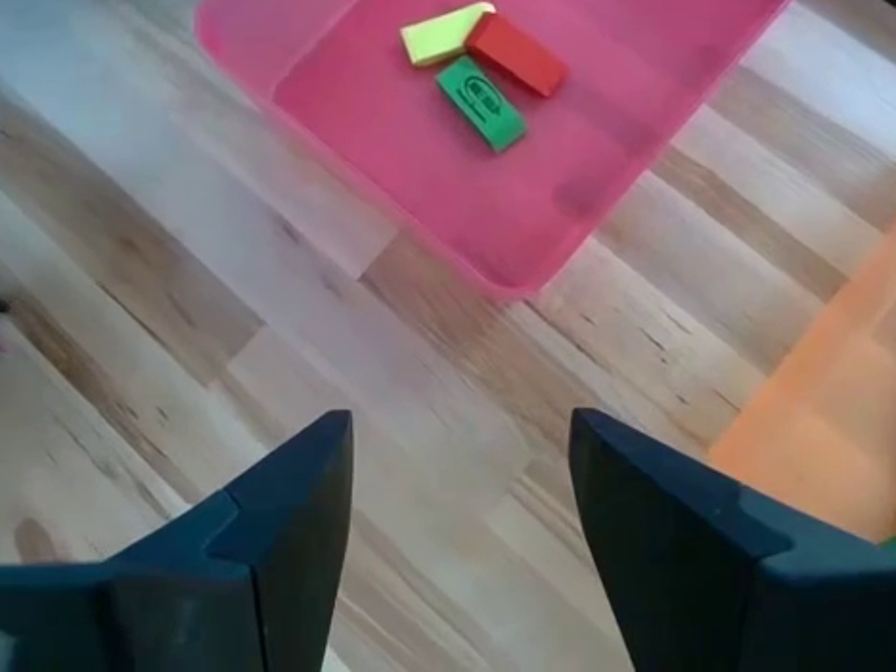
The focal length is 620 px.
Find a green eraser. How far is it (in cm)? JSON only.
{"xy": [477, 100], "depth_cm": 30.4}
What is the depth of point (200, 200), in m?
0.317
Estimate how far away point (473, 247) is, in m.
0.301
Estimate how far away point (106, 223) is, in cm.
31.9
